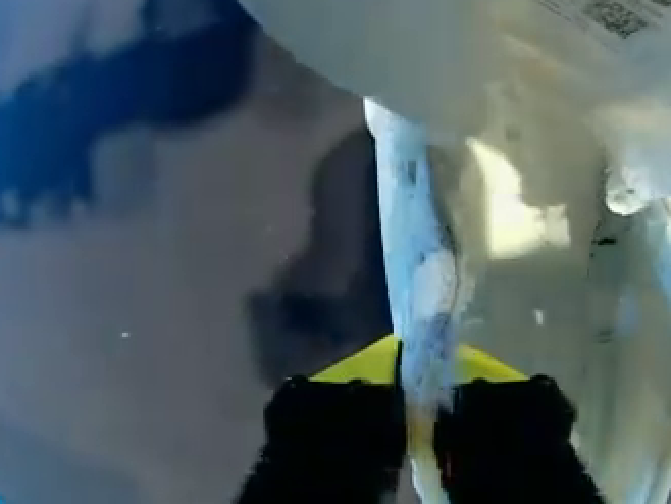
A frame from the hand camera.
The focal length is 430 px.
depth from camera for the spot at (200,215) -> Looks like 8.0 in.
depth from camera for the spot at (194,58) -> Looks like 7.7 in.
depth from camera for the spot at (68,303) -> Looks like 9.2 in.
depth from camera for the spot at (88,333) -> Looks like 9.1 in.
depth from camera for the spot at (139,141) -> Looks like 8.2 in.
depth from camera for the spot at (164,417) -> Looks like 8.8 in.
